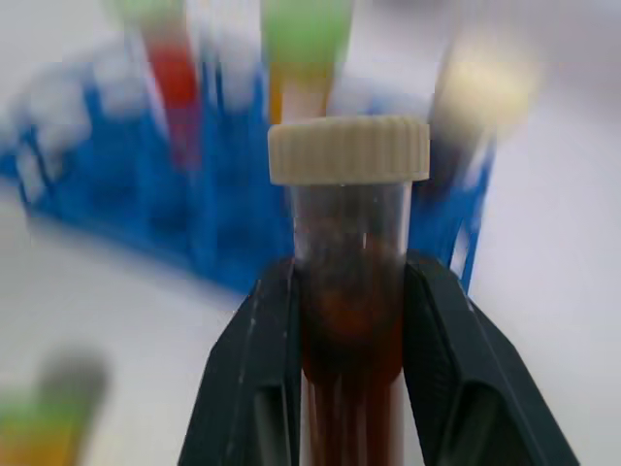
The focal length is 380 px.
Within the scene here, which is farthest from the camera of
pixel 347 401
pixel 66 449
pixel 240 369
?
pixel 66 449

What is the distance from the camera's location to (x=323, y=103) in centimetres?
19.4

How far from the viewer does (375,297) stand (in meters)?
0.077

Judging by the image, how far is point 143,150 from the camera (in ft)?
0.678

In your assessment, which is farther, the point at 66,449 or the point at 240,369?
the point at 66,449

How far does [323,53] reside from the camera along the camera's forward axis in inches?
6.42

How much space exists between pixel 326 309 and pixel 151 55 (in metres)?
0.169

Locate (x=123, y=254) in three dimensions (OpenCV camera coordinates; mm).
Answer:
(-103, 13, 216)

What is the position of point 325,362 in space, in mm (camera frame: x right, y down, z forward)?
(4, 28, 81)

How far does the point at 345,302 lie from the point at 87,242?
7.60 inches

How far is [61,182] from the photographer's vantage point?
0.203 metres

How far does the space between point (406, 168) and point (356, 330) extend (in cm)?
3.3

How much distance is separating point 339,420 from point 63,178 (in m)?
0.193

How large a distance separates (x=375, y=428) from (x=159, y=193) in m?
0.161

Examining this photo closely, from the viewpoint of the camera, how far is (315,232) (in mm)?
76

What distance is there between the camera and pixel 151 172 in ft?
0.667

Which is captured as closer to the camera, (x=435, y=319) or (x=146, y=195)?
(x=435, y=319)

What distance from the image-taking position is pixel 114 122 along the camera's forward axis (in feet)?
0.695

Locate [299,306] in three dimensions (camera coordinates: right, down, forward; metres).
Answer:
(-0.001, 0.015, 0.080)

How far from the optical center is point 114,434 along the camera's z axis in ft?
0.578

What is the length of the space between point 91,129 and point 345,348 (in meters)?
0.198

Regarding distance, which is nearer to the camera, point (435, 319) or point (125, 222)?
point (435, 319)

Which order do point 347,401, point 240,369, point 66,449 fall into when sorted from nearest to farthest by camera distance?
1. point 240,369
2. point 347,401
3. point 66,449
